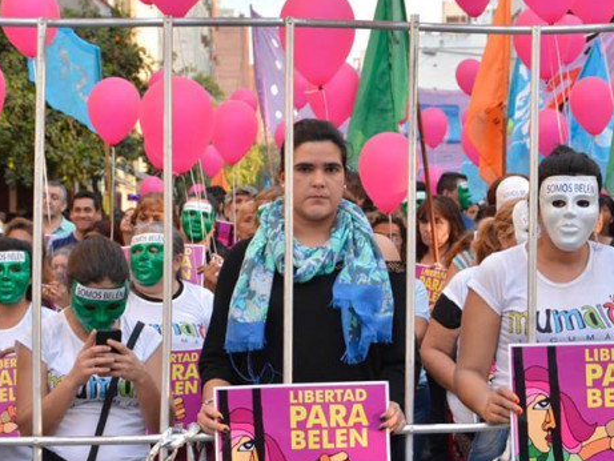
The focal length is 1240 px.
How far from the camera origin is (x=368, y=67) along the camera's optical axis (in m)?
7.49

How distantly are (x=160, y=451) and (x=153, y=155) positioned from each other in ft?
11.6

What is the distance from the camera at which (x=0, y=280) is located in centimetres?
594

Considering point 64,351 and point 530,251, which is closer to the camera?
point 530,251

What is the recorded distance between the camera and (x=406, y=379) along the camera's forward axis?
3.86 m

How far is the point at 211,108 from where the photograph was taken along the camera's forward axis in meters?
6.69

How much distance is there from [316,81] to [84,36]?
60.6ft

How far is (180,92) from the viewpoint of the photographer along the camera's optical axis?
6.35m

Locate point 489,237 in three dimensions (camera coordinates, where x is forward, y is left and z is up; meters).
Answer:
(6.07, -0.90, -0.04)

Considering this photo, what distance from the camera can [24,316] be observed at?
233 inches

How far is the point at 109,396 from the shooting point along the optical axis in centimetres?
456

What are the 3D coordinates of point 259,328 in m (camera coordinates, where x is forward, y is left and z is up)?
(3.96, 0.15, -0.31)

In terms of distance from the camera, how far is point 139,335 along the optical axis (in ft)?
15.6

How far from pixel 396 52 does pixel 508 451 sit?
4062 millimetres

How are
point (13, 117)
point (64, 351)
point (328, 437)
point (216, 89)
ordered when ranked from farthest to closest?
point (216, 89) > point (13, 117) > point (64, 351) > point (328, 437)

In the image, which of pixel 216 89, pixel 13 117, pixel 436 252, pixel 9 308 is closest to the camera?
pixel 9 308

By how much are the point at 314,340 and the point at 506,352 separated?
0.70 metres

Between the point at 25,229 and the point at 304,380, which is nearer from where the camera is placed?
the point at 304,380

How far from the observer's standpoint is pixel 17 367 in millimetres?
4518

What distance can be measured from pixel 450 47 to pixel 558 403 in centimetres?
4590

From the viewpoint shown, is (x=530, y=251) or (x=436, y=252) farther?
(x=436, y=252)

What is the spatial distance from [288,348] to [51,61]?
6608 millimetres

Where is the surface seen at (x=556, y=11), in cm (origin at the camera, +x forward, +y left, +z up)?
(519, -105, 92)
